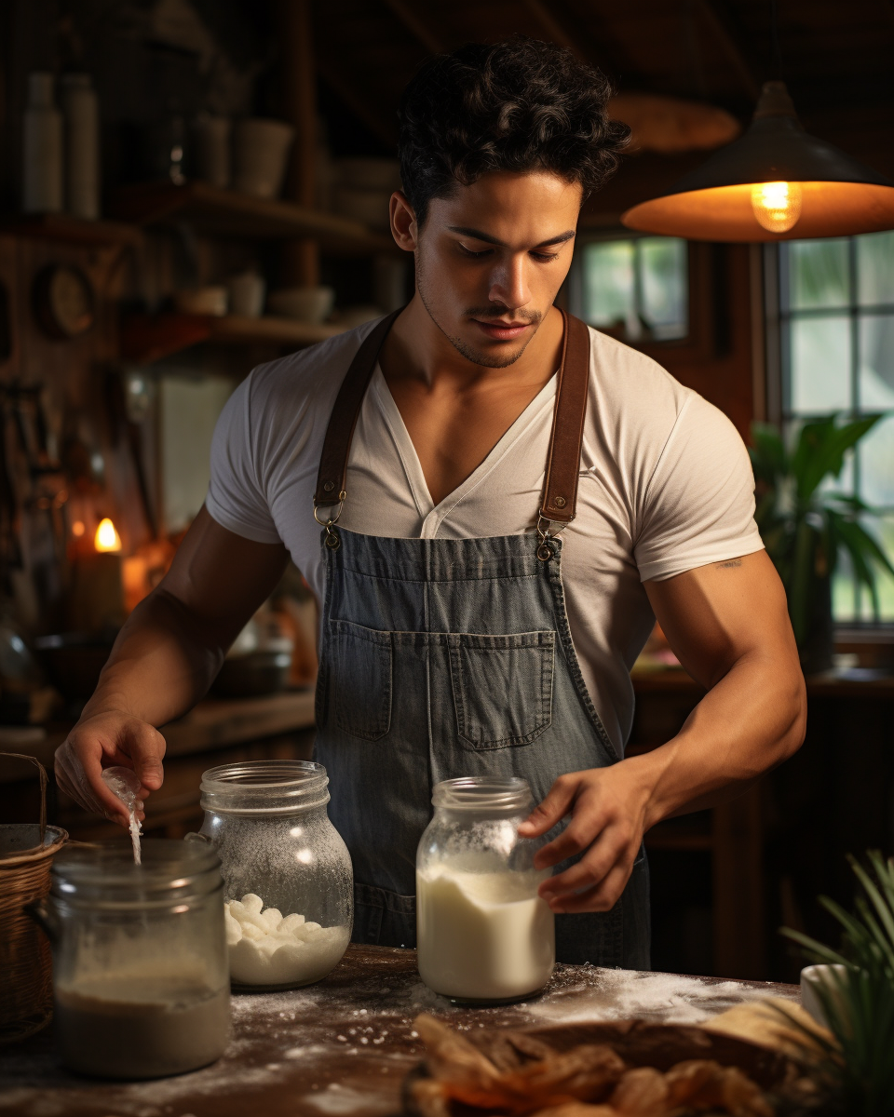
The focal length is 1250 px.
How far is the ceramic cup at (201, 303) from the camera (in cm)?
387.9
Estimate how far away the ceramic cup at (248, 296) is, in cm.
404.5
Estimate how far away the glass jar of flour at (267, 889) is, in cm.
128.1
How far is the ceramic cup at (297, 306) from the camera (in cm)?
418.8
